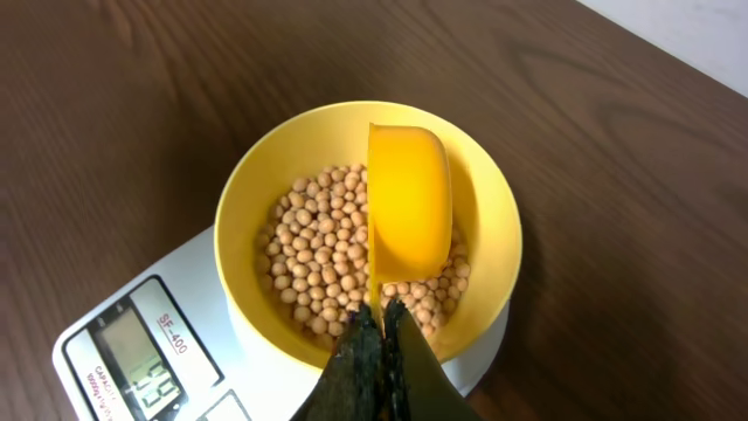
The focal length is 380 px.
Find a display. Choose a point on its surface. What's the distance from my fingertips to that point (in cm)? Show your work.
Where the fingertips would meet: at (369, 348), depth ~ 9.5 cm
Display: at (152, 387), depth ~ 17.4 cm
Forward = object depth - fingertip depth = 17.4 - 9.5 = 7.9 cm
Right of the fingertips ~ -10.1 cm
Down from the fingertips ~ 4.8 cm
Total distance = sqrt(forward**2 + right**2 + down**2) = sqrt(7.9**2 + (-10.1)**2 + 4.8**2) = 13.7 cm
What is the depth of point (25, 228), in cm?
22.8
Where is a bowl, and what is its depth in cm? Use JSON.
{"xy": [318, 140], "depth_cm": 17.5}
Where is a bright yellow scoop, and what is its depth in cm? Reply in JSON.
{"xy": [409, 167], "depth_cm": 12.3}
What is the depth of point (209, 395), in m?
0.171
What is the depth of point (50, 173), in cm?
24.7
